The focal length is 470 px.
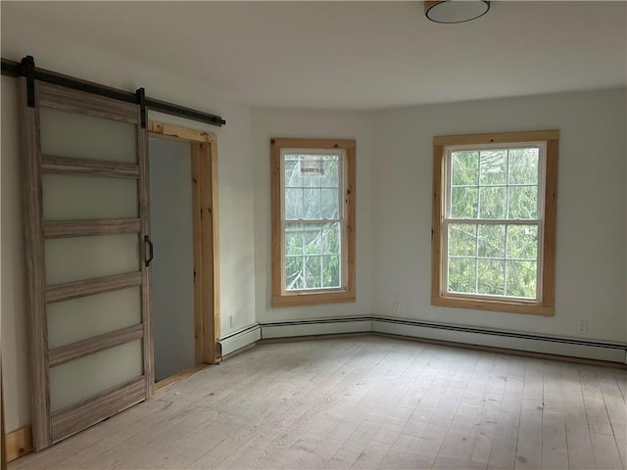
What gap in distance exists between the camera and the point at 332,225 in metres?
5.03

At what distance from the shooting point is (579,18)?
251 cm

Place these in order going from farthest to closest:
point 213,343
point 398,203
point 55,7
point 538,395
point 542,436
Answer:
point 398,203, point 213,343, point 538,395, point 542,436, point 55,7

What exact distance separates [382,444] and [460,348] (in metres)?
2.18

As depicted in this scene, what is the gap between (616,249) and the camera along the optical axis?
4.10 m

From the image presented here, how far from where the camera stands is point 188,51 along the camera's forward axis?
305cm

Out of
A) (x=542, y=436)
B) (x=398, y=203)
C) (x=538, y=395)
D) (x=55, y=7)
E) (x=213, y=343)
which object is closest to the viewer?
(x=55, y=7)

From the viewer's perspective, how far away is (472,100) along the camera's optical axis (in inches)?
178

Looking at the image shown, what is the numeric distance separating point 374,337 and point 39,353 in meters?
3.29

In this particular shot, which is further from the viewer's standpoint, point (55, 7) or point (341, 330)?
point (341, 330)

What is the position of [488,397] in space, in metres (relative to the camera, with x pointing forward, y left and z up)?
(3.45, -1.29, -1.20)

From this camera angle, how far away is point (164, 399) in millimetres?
3439

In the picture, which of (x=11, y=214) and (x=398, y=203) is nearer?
(x=11, y=214)

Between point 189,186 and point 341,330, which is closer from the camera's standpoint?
point 189,186

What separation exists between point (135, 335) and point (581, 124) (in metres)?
4.11

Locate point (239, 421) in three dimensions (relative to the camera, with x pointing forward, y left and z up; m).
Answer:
(3.08, 0.49, -1.23)

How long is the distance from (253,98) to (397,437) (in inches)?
123

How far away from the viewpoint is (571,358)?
4250 millimetres

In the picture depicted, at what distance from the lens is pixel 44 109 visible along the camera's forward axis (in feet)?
8.79

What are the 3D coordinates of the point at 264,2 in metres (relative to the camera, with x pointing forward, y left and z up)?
(2.31, 0.24, 1.15)

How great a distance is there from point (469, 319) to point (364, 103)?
94.7 inches

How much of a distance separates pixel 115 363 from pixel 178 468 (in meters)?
0.99

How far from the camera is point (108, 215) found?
10.2 feet
